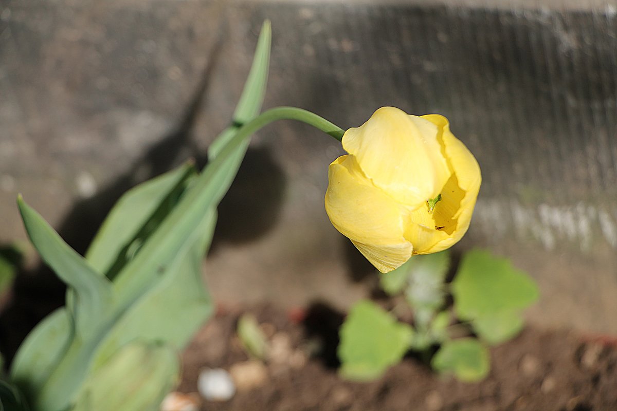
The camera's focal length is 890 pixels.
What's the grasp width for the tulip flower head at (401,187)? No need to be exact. Approximately 2 inches
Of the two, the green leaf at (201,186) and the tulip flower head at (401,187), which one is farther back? The green leaf
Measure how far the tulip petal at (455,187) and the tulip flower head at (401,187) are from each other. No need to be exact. Approximately 1 inch
